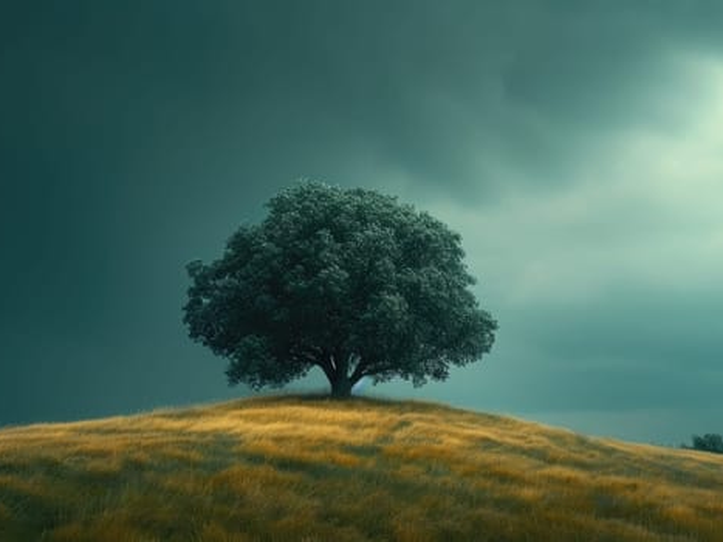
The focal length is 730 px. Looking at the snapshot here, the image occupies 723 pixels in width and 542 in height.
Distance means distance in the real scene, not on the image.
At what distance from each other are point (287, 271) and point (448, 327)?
11.4m

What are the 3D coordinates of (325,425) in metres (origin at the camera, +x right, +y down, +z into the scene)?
(-1.69, 7.31, 34.40)

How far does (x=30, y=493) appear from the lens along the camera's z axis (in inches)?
649

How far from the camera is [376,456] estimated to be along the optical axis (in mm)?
25805

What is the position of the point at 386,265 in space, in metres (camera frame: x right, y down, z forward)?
(1.53, -0.33, 45.28)

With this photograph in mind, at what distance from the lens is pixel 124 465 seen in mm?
20442

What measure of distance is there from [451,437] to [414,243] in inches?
754

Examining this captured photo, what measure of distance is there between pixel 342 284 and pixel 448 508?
87.8 ft

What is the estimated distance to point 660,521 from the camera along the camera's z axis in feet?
67.1

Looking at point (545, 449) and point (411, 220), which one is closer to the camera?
point (545, 449)

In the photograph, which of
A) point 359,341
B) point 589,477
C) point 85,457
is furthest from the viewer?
point 359,341

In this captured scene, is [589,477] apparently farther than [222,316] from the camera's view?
No

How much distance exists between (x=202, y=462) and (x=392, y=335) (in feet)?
79.5

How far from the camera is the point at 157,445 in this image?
81.0 ft

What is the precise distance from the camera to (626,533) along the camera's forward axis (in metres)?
18.1

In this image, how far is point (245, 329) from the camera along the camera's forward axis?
48.1 meters

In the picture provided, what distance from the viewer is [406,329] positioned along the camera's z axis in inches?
1793

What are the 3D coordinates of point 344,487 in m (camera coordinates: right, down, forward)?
(-0.47, 5.92, 19.89)

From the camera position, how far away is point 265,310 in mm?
45830

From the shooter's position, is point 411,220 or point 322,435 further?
point 411,220

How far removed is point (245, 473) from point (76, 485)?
4.46 metres

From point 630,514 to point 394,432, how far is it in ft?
43.9

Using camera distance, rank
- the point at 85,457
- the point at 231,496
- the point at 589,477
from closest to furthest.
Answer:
the point at 231,496, the point at 85,457, the point at 589,477
